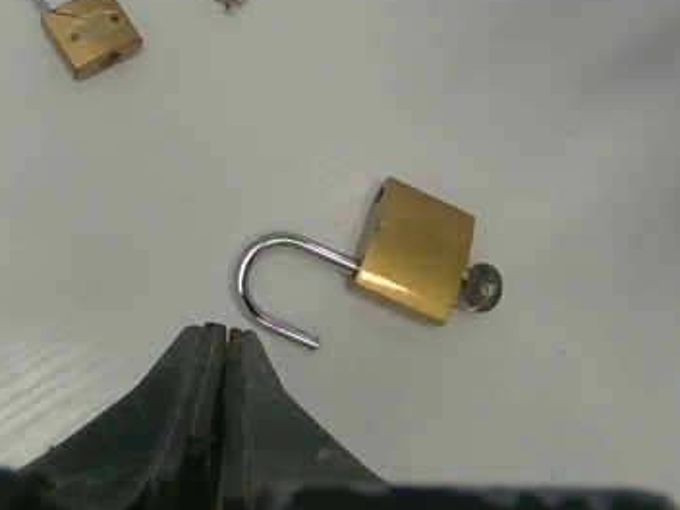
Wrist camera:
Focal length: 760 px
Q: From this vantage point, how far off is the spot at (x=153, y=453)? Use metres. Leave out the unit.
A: 0.083
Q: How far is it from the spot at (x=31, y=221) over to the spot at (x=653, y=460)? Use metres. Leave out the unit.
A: 0.267
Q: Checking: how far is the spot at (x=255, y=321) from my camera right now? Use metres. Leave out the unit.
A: 0.282
